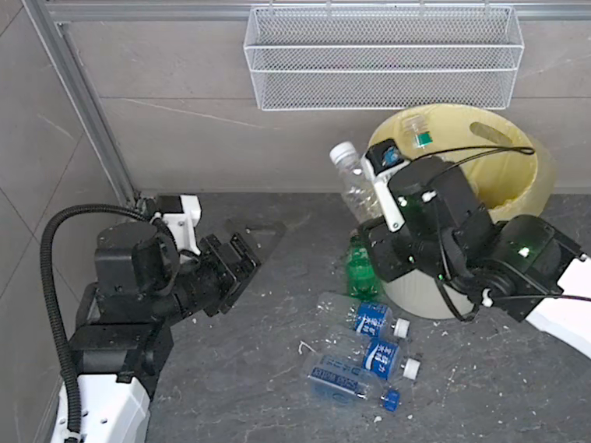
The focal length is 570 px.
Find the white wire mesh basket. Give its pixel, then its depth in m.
(281, 60), 0.908 m
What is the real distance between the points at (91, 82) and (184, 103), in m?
0.170
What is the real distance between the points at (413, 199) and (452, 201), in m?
0.034
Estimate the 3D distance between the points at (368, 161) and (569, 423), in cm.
58.0
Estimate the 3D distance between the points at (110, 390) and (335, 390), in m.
0.446
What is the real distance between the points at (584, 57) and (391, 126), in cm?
38.7
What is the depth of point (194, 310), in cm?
63.0
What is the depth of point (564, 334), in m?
0.484
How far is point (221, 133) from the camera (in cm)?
113.2
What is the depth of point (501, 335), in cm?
101.0
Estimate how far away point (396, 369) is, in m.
0.922
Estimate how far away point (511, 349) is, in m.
0.995
